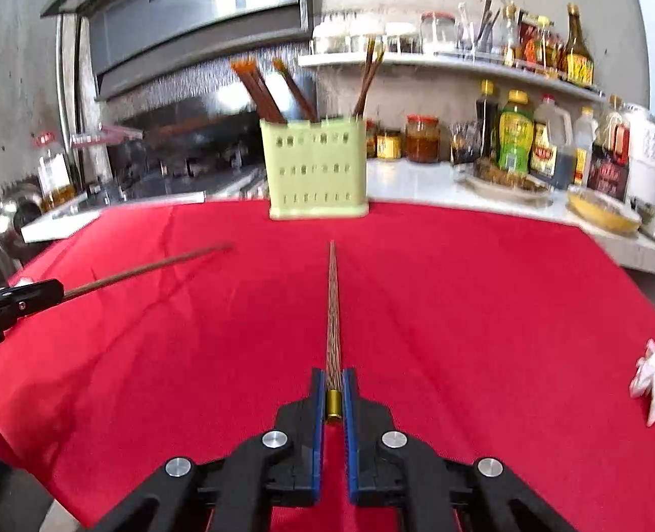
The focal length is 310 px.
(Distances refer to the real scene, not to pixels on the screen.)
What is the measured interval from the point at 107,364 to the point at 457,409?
0.864 ft

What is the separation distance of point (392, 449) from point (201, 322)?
21.5 centimetres

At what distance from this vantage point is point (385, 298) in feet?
0.85

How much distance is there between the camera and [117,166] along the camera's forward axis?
1096 millimetres

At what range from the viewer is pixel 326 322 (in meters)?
0.24

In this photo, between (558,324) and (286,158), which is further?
(286,158)

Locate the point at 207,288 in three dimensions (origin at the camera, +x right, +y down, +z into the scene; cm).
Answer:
(-11.8, 2.0, 29.1)

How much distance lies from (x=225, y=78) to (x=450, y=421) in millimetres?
1065

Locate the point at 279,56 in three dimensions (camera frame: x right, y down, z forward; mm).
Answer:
(-143, -638, 781)

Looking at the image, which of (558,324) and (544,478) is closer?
(544,478)

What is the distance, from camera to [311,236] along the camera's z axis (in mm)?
376

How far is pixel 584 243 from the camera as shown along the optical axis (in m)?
0.35

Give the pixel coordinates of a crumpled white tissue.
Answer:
(652,381)

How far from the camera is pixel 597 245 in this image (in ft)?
1.14

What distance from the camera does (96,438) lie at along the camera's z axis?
140 millimetres

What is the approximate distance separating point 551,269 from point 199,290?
38.4cm

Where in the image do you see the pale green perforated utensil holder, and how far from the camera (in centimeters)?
(318,168), 40.8 centimeters

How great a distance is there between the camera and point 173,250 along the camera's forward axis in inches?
14.69

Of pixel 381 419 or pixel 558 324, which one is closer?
pixel 381 419
